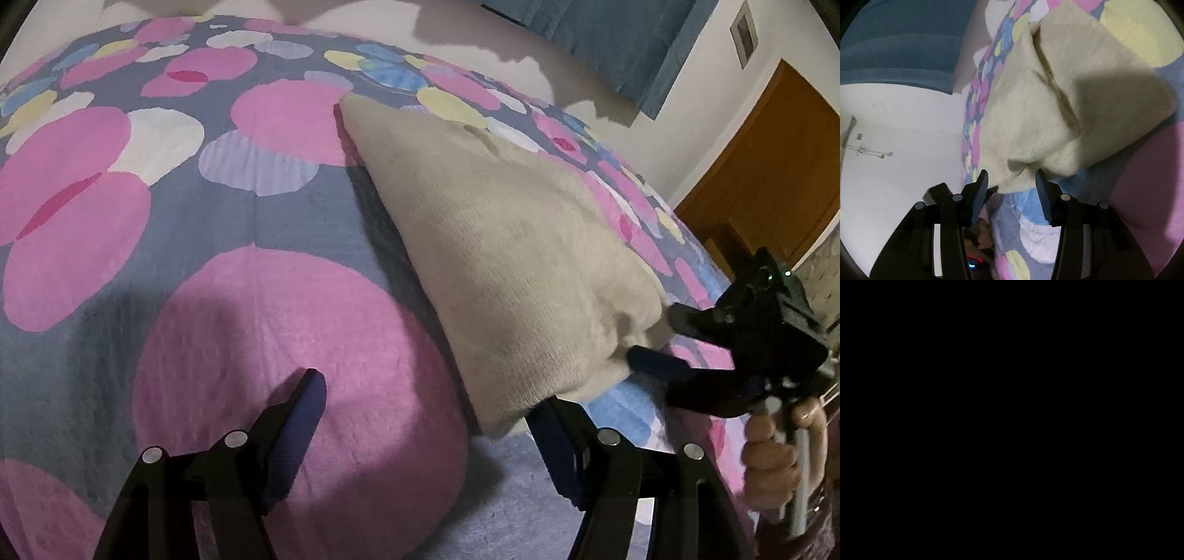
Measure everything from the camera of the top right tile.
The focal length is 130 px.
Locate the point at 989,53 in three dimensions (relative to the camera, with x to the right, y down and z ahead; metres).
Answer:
(-0.106, -0.413, 0.537)

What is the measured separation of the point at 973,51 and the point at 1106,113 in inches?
31.35

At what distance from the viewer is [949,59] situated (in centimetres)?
55.3

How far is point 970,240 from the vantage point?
210mm

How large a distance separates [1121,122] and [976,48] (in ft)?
2.629

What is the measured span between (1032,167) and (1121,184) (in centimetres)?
9.9

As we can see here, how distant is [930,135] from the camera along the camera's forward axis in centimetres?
120.1

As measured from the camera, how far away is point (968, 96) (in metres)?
0.905

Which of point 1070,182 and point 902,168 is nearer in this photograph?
point 1070,182

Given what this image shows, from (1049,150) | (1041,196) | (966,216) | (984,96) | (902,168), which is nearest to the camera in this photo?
(966,216)

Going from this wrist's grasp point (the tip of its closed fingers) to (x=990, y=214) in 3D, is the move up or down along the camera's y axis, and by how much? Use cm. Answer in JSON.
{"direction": "down", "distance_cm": 14.7}

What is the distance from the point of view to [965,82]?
82.7 centimetres

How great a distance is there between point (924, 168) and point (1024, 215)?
128.1cm

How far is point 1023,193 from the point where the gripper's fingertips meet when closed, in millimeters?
64

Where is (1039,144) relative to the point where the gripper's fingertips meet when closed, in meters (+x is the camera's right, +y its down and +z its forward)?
(0.025, -0.031, -0.008)

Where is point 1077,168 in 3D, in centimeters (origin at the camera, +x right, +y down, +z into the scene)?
(5.5, 2.5, 10.0)

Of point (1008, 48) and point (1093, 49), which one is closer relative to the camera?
point (1093, 49)

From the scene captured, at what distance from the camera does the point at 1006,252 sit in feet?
0.576

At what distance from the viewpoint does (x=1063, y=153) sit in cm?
11.3

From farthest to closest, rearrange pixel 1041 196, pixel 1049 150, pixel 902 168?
pixel 902 168
pixel 1049 150
pixel 1041 196

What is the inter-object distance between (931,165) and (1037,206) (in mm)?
1286

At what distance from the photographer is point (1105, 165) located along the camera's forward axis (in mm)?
78

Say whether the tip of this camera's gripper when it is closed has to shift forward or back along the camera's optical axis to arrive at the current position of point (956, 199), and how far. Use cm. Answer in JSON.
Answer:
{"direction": "back", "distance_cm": 5.4}

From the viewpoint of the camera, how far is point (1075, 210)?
6.3cm

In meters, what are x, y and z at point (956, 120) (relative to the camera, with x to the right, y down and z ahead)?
(-0.525, -0.174, 1.174)

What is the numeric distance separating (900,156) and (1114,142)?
1536 millimetres
